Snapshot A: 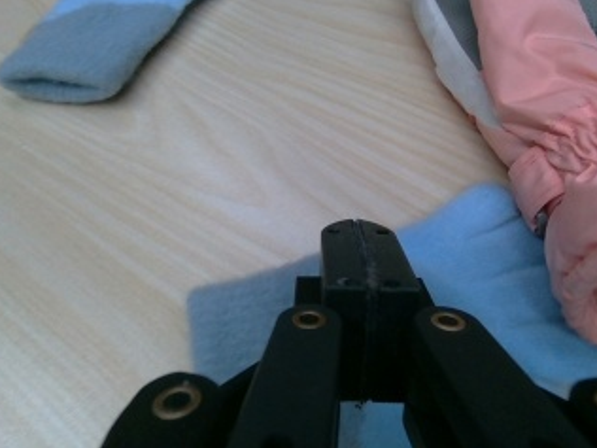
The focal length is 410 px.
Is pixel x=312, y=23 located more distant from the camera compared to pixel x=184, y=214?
yes

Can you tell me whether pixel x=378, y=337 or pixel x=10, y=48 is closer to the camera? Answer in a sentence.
In the depth comparison of pixel x=378, y=337 and pixel x=10, y=48, the closer one is pixel x=378, y=337.

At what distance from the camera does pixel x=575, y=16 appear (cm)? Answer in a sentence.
The depth of pixel x=575, y=16 is 14.2 centimetres.

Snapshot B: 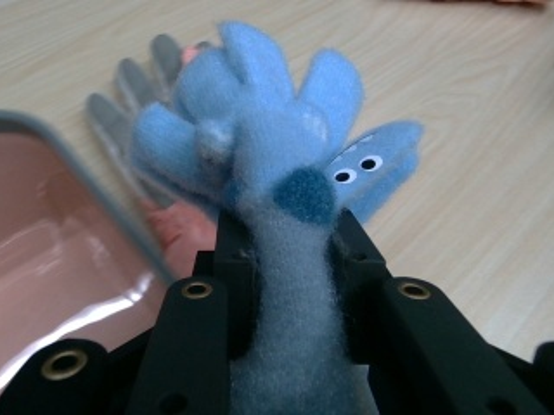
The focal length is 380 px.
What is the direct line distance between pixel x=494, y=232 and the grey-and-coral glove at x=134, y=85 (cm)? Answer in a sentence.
The segment joining pixel x=494, y=232 and the grey-and-coral glove at x=134, y=85 has a length of 28.1 centimetres.

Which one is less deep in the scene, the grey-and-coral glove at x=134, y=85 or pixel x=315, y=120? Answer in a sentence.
In the depth comparison of the grey-and-coral glove at x=134, y=85 and pixel x=315, y=120, the closer one is pixel x=315, y=120.

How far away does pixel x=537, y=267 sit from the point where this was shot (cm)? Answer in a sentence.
Seen from the camera, pixel x=537, y=267 lies at a depth of 26.8 centimetres.

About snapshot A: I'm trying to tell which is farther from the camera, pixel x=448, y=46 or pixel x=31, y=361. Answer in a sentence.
Between pixel x=448, y=46 and pixel x=31, y=361, the more distant from the lens is pixel x=448, y=46.

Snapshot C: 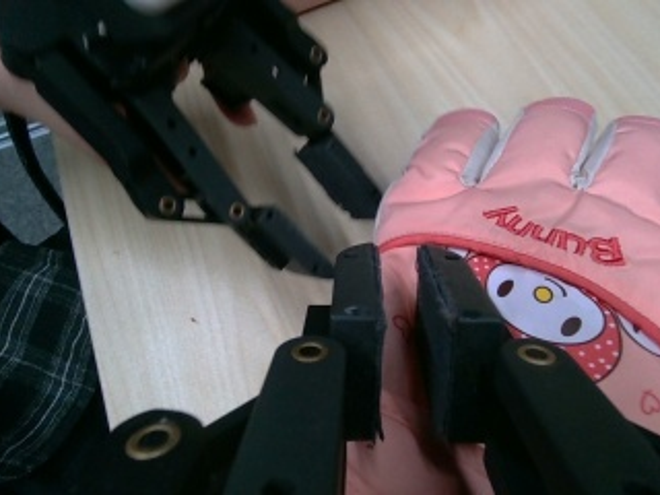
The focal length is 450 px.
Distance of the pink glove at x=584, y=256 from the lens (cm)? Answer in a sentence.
Along the camera's viewing axis, the pink glove at x=584, y=256 is 10.2 centimetres out.

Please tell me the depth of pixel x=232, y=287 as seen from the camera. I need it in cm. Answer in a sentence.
The estimated depth of pixel x=232, y=287 from the camera is 21.1 centimetres.

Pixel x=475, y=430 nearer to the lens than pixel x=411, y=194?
yes

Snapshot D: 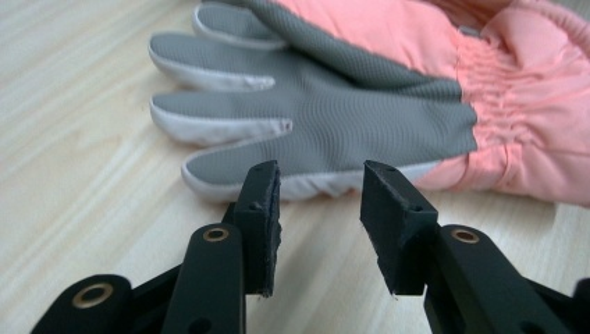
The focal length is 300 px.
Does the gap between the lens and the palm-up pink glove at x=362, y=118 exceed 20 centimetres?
no

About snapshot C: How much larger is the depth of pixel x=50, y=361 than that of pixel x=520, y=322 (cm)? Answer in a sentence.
The front-to-back separation from pixel x=520, y=322 back to pixel x=50, y=361 is 17.5 centimetres.

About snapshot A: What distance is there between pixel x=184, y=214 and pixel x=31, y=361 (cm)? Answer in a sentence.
Pixel x=184, y=214 and pixel x=31, y=361 sit about 7.1 centimetres from each other.

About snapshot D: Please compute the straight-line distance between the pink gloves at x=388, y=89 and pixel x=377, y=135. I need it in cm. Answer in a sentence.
Going straight from the pink gloves at x=388, y=89 to pixel x=377, y=135 covers 3.0 centimetres.

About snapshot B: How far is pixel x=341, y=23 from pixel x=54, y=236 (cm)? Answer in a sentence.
Pixel x=54, y=236 lies at a distance from pixel x=341, y=23 of about 32.0 centimetres.

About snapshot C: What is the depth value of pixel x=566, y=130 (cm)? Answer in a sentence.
Looking through the camera, pixel x=566, y=130 is about 14.5 centimetres away.

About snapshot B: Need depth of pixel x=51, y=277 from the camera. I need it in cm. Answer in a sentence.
Measured from the camera, pixel x=51, y=277 is 21.6 centimetres away.

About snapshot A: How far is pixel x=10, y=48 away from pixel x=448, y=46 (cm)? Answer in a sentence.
The estimated distance from pixel x=448, y=46 to pixel x=10, y=48 is 21.8 centimetres.

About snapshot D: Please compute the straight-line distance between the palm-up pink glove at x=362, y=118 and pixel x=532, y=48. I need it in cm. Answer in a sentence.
Measured point to point, the palm-up pink glove at x=362, y=118 and pixel x=532, y=48 are 8.9 centimetres apart.

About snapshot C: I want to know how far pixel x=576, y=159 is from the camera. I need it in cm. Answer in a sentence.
The depth of pixel x=576, y=159 is 13.5 centimetres.

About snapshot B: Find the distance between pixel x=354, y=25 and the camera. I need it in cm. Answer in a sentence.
Pixel x=354, y=25 appears at a camera distance of 37.4 centimetres.

